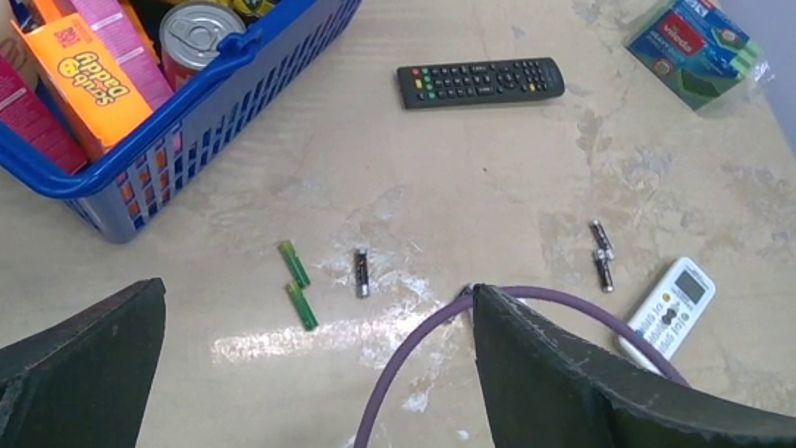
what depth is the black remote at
about 61.2 cm
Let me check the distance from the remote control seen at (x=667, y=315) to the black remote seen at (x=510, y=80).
about 28.2 cm
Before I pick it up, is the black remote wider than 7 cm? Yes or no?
no
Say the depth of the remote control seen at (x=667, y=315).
about 54.6 cm
